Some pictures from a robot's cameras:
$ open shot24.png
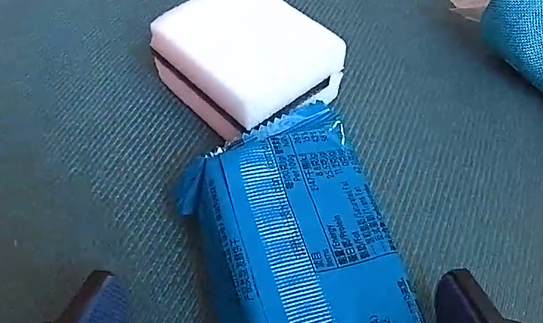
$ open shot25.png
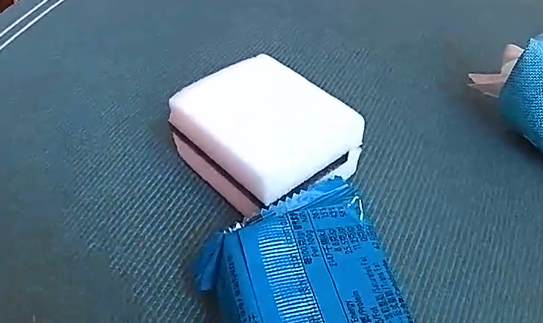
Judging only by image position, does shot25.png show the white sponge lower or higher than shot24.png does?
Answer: lower
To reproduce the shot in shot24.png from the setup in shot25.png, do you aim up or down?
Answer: down
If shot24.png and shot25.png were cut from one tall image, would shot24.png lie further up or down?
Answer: down
